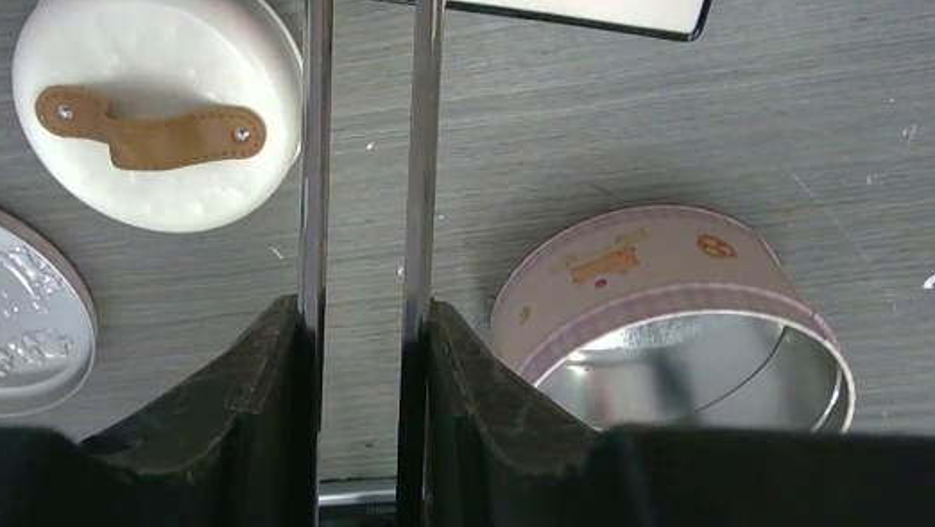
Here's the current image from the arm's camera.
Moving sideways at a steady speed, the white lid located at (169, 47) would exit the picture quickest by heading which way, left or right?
left
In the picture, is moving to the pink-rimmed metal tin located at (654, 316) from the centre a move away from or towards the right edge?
towards
